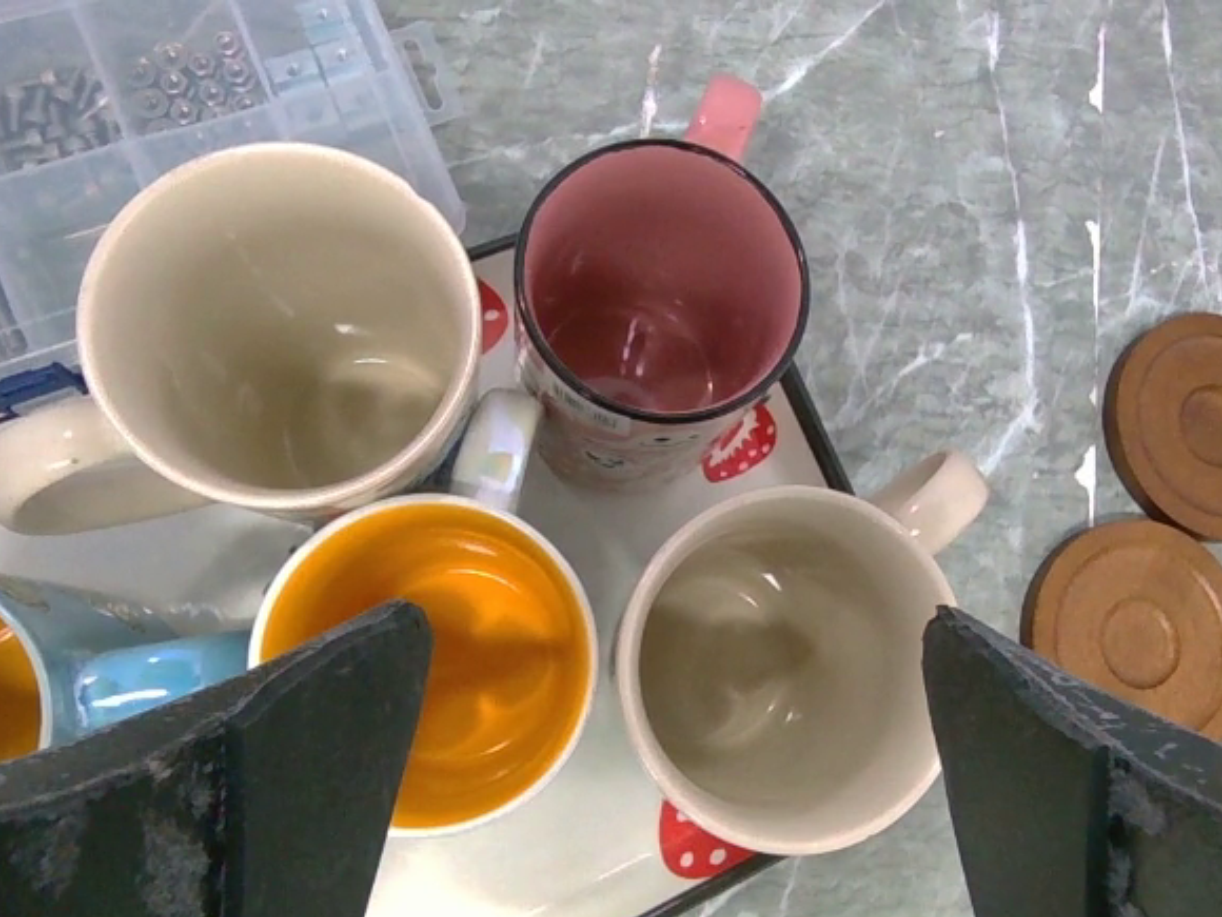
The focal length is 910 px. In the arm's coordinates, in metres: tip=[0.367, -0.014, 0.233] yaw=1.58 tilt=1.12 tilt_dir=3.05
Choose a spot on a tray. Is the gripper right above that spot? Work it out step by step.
Tray: pixel (515, 896)
Spot straight below the gripper: (617, 649)
Offset right in the image ~ -0.020 m
Offset up in the image ~ -0.083 m
Image right, in the arm's axes = (cos(yaw), sin(yaw)) = (cos(1.58), sin(1.58)) = (-0.009, 1.000)
Image up, in the arm's axes = (-sin(yaw), cos(yaw)) = (-1.000, -0.009)
Move = offset right * image right + offset up * image up = -0.020 * (-0.009, 1.000) + (-0.083) * (-1.000, -0.009) = (0.083, -0.019) m
Goal = tip + move = (0.367, -0.014) + (0.083, -0.019) = (0.450, -0.033) m
Length of the move = sqrt(0.083**2 + (-0.019)**2) = 0.085 m
Lined up (within 0.02 m)? 0.085 >= 0.02, so no
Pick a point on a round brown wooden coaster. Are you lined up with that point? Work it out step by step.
Round brown wooden coaster: pixel (1134, 616)
Spot straight below the gripper: (617, 649)
Offset right in the image ~ 0.243 m
Offset up in the image ~ 0.029 m
Image right, in the arm's axes = (cos(yaw), sin(yaw)) = (cos(1.58), sin(1.58)) = (-0.009, 1.000)
Image up, in the arm's axes = (-sin(yaw), cos(yaw)) = (-1.000, -0.009)
Move = offset right * image right + offset up * image up = 0.243 * (-0.009, 1.000) + 0.029 * (-1.000, -0.009) = (-0.031, 0.243) m
Goal = tip + move = (0.367, -0.014) + (-0.031, 0.243) = (0.336, 0.229) m
Length of the move = sqrt((-0.031)**2 + 0.243**2) = 0.245 m
Lined up (within 0.02 m)? 0.245 >= 0.02, so no
